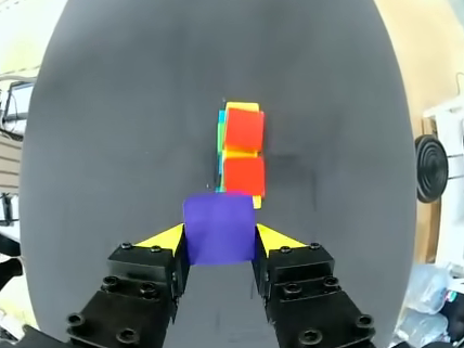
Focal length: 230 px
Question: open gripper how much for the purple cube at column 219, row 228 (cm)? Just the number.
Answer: 3.3

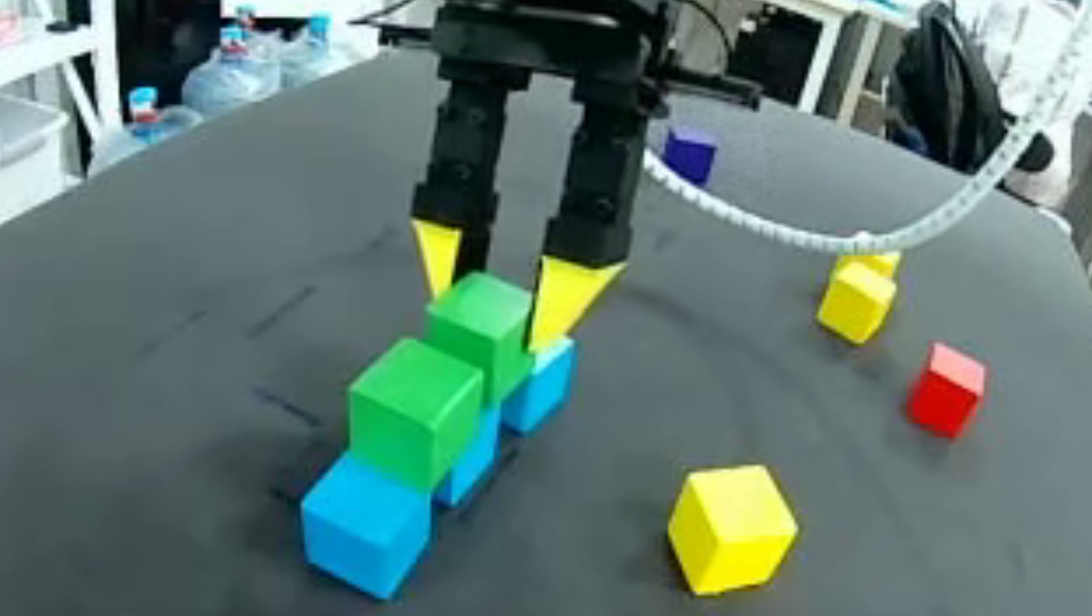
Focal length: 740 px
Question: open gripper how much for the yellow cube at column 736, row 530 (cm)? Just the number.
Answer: 4.3

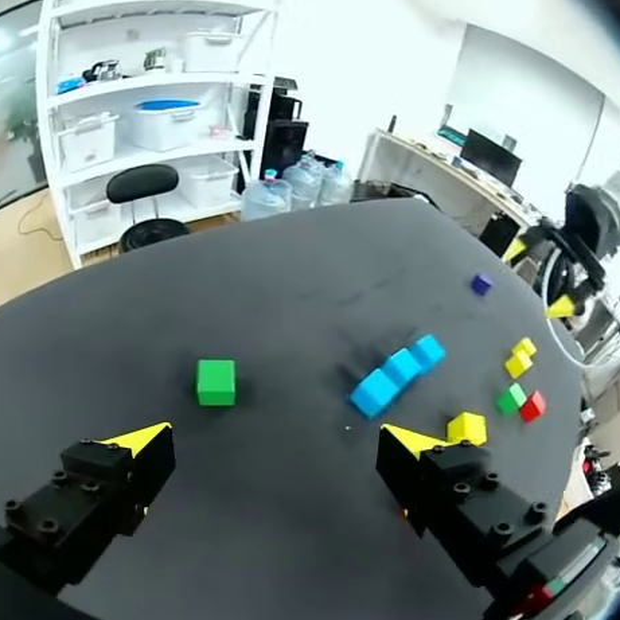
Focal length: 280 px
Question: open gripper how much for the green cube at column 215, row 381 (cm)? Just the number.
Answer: 3.3

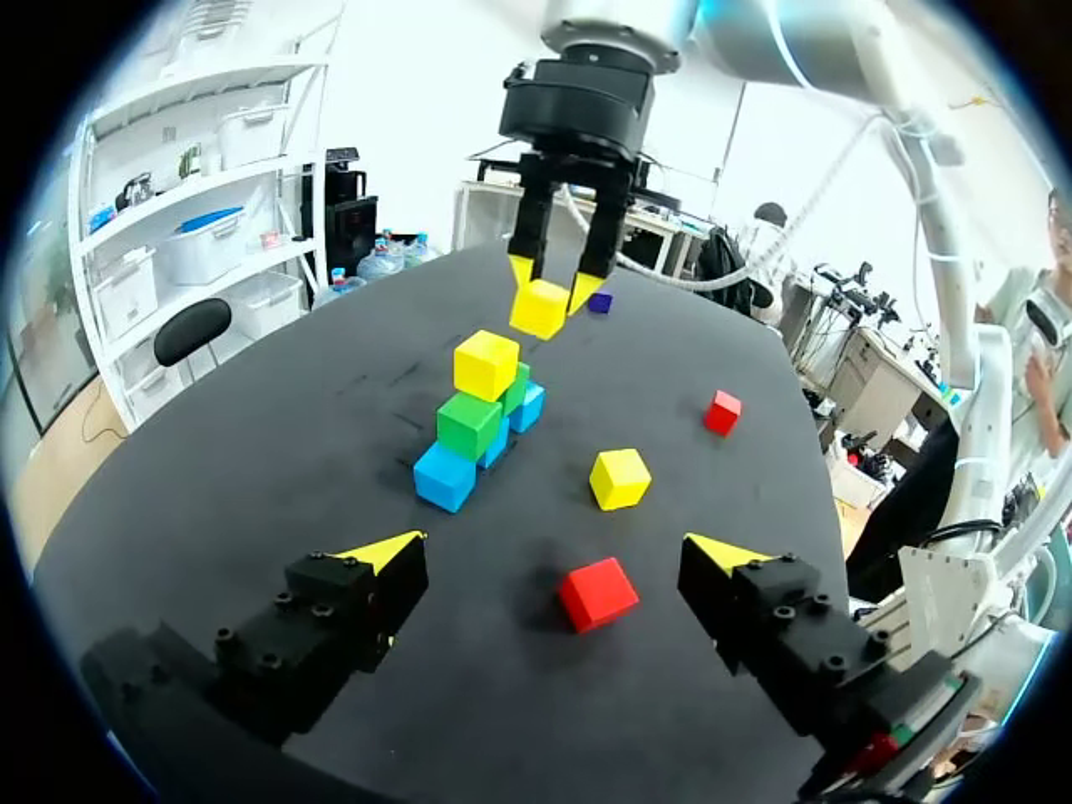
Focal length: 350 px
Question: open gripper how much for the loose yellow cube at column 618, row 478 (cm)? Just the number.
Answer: 4.3

